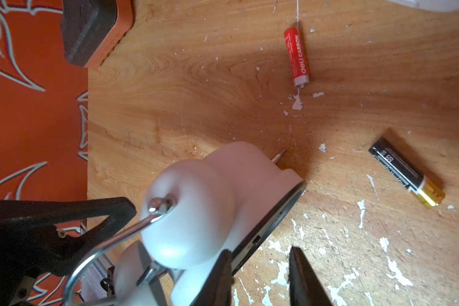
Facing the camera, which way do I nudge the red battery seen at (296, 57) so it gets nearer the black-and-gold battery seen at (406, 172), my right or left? Left
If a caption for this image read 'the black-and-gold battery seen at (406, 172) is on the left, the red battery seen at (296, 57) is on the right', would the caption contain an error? Yes
